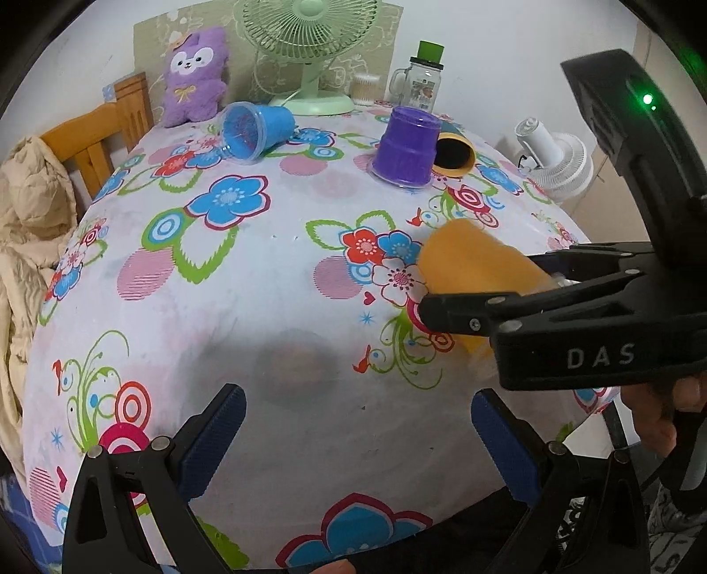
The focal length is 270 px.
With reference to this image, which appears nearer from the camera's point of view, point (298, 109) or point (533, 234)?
point (533, 234)

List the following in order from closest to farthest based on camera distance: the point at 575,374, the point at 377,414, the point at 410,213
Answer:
the point at 575,374, the point at 377,414, the point at 410,213

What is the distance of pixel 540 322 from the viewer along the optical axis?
0.211 ft

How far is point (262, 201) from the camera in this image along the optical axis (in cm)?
22.4

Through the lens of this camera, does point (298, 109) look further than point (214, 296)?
Yes

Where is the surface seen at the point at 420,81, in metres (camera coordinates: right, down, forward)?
(0.134, -0.470, 0.403)

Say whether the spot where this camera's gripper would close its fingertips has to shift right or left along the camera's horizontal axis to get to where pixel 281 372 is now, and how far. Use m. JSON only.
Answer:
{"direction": "left", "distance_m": 0.041}

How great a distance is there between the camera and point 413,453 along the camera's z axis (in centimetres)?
12.5

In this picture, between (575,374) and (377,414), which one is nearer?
(575,374)

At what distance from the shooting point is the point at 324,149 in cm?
30.0

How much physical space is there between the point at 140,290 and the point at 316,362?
0.477 feet

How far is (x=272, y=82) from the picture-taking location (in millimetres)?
429

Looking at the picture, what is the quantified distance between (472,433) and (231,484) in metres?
0.133

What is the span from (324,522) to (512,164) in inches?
23.22

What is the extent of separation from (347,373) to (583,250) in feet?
0.537

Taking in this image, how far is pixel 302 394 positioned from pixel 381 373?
46 millimetres

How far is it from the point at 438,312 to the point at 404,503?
9.8 cm

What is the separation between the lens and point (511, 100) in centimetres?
57.2

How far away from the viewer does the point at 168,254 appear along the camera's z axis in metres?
0.177

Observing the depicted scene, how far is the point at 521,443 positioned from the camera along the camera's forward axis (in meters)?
0.066

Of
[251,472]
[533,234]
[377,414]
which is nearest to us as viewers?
[251,472]

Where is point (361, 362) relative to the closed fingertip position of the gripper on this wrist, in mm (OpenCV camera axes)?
(3, -4, 21)

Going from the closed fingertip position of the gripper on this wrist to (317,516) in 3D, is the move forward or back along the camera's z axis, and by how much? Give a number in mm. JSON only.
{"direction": "back", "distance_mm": 29}

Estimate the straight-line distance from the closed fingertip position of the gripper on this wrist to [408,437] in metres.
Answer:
0.044

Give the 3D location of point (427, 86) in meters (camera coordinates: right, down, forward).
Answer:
(0.149, -0.462, 0.409)

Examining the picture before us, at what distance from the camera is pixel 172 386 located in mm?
125

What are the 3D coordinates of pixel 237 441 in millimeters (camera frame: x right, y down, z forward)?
(-61, 68, 117)
